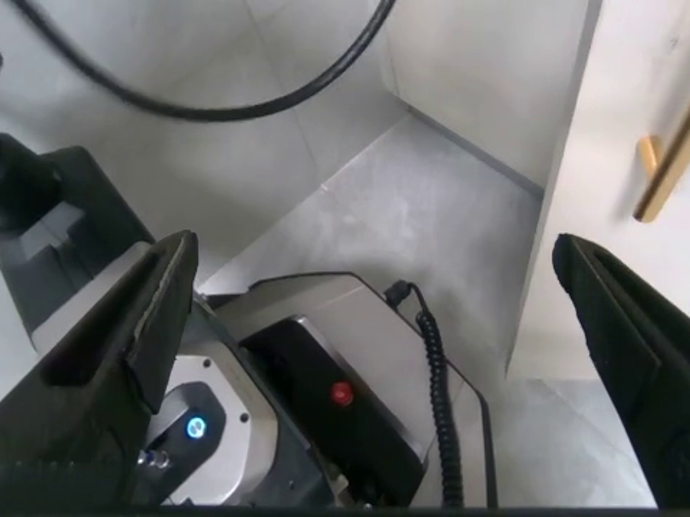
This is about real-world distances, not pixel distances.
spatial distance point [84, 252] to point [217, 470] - 34.7cm
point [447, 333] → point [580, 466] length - 27.1cm
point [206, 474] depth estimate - 55.3cm
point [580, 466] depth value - 66.3cm
